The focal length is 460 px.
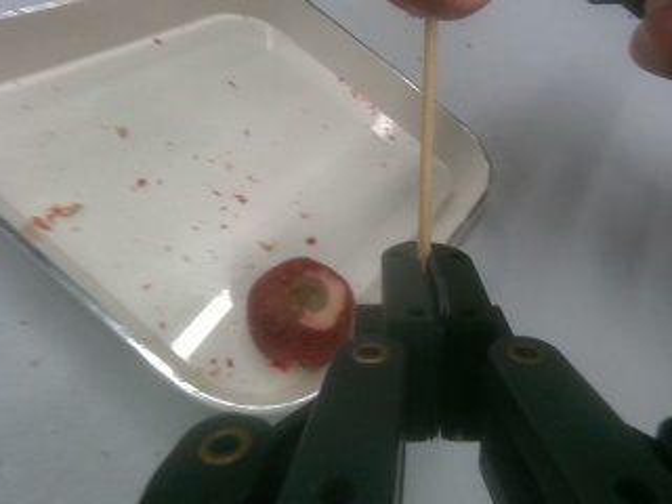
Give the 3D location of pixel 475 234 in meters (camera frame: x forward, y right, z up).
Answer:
(0.189, 0.059, 0.008)

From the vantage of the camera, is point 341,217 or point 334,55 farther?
point 334,55

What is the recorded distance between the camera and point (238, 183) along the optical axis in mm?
162

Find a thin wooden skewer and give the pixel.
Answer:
(427, 135)

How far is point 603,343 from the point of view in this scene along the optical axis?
0.18 metres

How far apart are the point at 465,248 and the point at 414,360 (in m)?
0.12

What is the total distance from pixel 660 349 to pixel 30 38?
0.878ft

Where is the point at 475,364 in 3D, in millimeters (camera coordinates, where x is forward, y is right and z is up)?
(76, 24, -19)

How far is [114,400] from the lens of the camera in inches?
4.69

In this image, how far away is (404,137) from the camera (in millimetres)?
203

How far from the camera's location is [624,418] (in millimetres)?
163

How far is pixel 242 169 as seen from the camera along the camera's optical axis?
16.5 cm

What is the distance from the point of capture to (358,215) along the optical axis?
0.561 feet

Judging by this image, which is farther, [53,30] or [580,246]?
[580,246]

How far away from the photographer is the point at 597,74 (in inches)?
12.27

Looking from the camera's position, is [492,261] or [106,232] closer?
[106,232]

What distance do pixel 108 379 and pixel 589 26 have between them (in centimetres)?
41.3

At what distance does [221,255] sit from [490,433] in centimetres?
10.1
